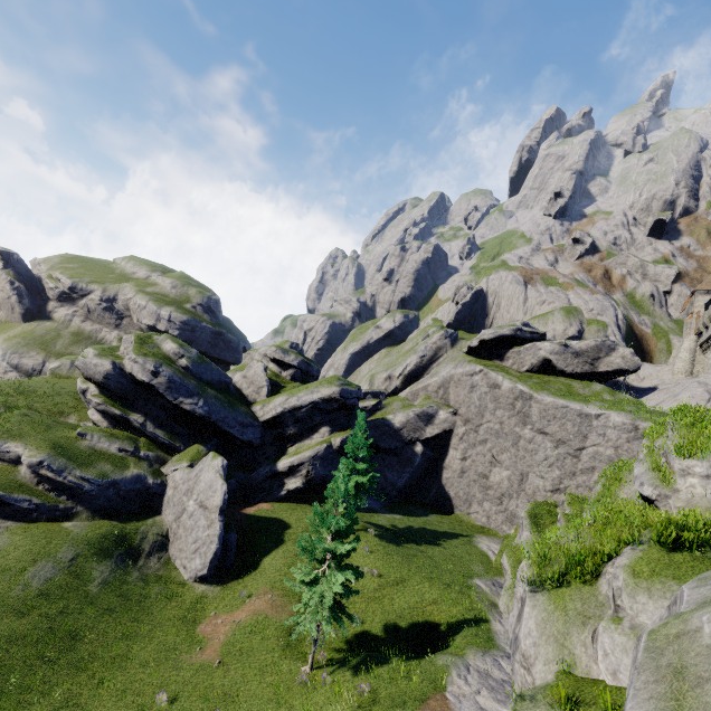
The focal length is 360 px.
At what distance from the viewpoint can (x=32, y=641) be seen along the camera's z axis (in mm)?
19291

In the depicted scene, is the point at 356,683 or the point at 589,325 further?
the point at 589,325

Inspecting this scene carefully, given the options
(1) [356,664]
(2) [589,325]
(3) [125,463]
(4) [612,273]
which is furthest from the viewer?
(4) [612,273]

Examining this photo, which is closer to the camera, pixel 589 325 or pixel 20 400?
pixel 20 400

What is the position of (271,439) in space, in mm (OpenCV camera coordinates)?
(-9218, 9249, 39118)

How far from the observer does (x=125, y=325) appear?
57.5 m

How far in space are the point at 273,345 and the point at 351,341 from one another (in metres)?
31.9

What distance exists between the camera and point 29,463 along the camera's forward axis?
89.6 feet

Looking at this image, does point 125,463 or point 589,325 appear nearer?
point 125,463

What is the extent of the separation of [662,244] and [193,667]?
339 ft

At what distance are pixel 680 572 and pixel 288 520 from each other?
2829 cm

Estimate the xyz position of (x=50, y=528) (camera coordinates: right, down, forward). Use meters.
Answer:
(-21.94, 12.46, 25.80)

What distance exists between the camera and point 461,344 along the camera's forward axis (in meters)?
61.1

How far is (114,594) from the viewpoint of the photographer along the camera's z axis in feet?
77.6

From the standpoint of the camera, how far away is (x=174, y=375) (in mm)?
34289

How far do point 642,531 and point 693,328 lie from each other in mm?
46568

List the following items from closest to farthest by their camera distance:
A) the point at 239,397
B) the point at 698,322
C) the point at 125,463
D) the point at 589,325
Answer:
the point at 125,463 → the point at 239,397 → the point at 698,322 → the point at 589,325

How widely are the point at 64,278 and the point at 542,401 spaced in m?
71.3

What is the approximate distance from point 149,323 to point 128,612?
139ft

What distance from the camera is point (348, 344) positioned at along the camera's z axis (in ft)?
251

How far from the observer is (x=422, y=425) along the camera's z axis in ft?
146

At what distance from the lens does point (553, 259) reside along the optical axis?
77.8m

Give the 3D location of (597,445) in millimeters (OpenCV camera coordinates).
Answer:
(21496, 8011, 31782)
